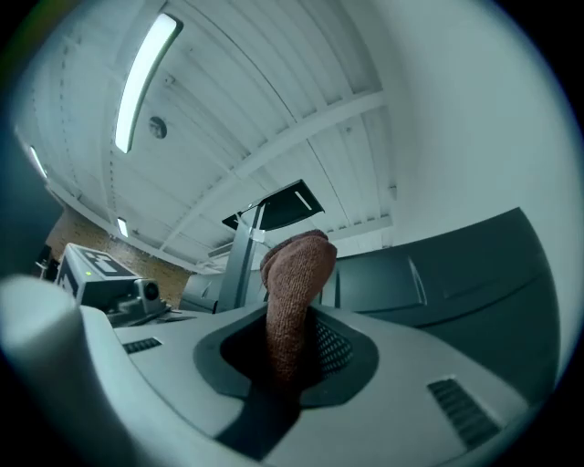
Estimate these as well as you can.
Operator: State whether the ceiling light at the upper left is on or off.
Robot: The ceiling light is on.
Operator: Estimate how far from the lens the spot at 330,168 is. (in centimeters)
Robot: 132.1
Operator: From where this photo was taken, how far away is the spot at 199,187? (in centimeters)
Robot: 156.0
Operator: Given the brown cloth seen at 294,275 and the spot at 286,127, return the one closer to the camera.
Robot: brown cloth seen at 294,275
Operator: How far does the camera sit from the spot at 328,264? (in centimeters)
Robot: 9.7
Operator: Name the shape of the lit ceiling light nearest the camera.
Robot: A long, narrow strip
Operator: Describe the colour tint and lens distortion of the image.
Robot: The image has a cool, greenish-blue tint and strong fisheye distortion with dark corners.
